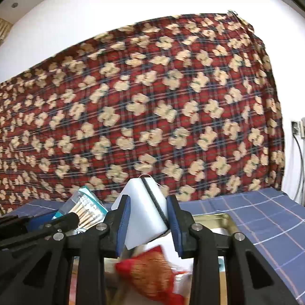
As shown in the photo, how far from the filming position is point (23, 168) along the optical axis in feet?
1.829

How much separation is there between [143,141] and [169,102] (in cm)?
16.4

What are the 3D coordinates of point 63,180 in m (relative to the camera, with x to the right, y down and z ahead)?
(-0.379, 0.112, 0.520)

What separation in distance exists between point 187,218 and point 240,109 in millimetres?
535

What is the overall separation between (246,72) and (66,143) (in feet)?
2.619

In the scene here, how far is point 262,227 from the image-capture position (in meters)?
0.256

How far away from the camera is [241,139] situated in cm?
47.8

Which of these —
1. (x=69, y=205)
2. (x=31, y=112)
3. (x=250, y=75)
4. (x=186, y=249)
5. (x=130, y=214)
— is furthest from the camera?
(x=31, y=112)

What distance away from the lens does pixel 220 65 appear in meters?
0.464

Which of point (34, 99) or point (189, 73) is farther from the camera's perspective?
point (34, 99)

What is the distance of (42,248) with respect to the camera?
46mm

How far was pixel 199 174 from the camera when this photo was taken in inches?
20.06

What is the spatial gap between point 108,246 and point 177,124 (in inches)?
18.30

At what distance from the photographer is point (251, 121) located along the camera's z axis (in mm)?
475

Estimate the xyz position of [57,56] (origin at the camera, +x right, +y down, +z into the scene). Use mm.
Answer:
(-439, -465, 457)

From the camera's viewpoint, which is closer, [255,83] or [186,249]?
[186,249]

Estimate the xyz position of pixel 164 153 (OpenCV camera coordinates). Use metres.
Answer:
(0.042, 0.001, 0.501)

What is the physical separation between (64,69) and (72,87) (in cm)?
10.4

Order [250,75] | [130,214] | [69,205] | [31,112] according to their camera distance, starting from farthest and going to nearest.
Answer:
[31,112]
[250,75]
[69,205]
[130,214]

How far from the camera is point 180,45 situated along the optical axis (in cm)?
45.4

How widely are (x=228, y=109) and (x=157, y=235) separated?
0.520 metres

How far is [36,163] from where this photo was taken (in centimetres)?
51.5

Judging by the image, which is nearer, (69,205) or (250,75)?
(69,205)
